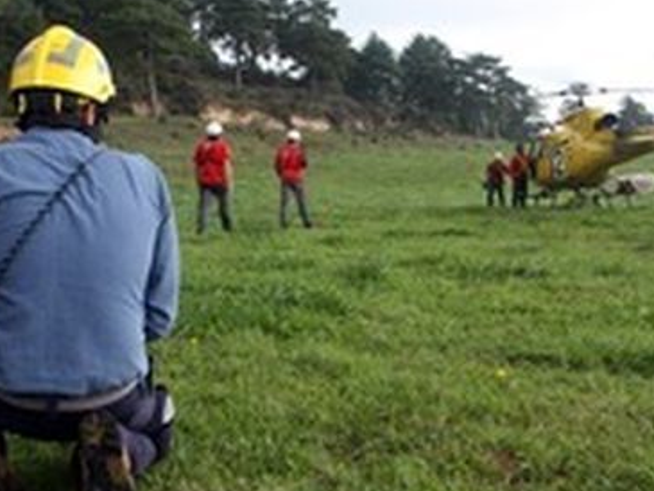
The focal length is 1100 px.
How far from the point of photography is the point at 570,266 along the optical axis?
12797 mm

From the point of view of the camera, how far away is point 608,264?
13127 mm

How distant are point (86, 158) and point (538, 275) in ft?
27.8

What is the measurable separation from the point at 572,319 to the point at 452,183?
31.5 metres

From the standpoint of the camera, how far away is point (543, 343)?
8.08 meters

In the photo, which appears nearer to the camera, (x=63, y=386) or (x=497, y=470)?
(x=63, y=386)

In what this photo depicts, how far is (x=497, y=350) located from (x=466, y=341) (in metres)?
0.32

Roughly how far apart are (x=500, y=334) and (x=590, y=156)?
18.4 meters

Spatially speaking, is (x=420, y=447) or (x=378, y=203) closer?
(x=420, y=447)

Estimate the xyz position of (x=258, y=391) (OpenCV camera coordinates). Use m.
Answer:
(-0.40, 0.85, 6.35)

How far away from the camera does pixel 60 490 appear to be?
4533 mm

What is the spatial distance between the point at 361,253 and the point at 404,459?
9.02 m

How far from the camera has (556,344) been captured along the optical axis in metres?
7.98

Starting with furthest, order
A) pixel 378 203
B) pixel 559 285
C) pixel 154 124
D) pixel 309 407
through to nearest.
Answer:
pixel 154 124 → pixel 378 203 → pixel 559 285 → pixel 309 407

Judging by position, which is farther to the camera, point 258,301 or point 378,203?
point 378,203

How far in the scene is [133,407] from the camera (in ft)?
14.6

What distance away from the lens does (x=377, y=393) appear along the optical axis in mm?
6329

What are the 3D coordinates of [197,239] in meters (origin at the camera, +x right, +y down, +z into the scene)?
(-1.87, -0.09, 15.89)

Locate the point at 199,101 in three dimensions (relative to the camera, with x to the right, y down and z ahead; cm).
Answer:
(-824, -933, 7109)

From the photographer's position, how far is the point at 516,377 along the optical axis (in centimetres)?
700

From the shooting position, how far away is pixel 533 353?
25.3ft

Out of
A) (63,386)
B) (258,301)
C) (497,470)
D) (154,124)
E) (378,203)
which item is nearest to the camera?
(63,386)

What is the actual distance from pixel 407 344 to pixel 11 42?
53.0 m
